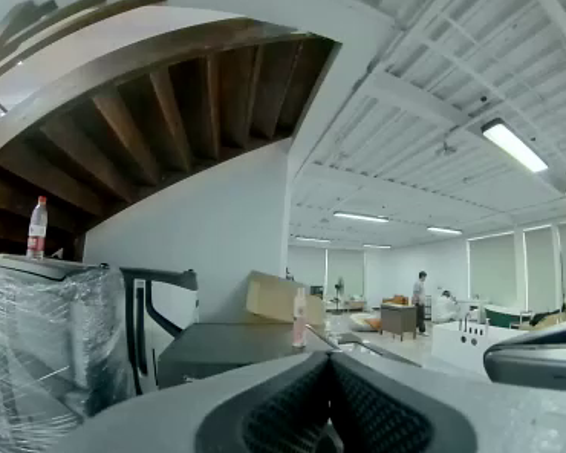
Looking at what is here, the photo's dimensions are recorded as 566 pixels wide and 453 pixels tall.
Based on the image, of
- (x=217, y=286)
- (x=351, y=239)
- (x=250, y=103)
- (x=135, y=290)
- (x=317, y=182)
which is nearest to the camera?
(x=135, y=290)

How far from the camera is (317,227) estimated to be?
5228 millimetres

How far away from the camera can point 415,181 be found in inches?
124.57

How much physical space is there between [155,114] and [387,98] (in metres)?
1.56

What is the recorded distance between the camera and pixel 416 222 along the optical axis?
4805mm

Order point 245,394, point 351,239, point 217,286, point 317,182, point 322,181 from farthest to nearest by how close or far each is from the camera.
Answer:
1. point 351,239
2. point 317,182
3. point 322,181
4. point 217,286
5. point 245,394

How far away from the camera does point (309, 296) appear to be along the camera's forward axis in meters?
1.65

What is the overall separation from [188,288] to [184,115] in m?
1.16

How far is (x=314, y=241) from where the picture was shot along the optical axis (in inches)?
220.68

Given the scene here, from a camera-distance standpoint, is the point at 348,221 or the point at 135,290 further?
the point at 348,221

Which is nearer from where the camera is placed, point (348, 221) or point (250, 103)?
point (250, 103)

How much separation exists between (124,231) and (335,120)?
199.4cm

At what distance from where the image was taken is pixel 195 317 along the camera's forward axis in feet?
5.13

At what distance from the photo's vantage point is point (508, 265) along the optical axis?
3.85m

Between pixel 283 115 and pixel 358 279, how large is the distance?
480.7 cm

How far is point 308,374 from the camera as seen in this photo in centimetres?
8.6

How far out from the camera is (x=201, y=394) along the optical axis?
0.233 ft

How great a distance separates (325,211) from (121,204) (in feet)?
12.09

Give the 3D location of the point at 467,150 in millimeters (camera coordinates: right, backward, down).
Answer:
(2148, -2153, -952)

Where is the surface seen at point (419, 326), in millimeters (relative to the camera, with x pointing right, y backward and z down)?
(3021, -4330, 2283)

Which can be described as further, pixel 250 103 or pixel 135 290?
pixel 250 103

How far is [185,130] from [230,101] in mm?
403

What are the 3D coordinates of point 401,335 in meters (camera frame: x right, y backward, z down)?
(2.413, -4.096, 2.310)
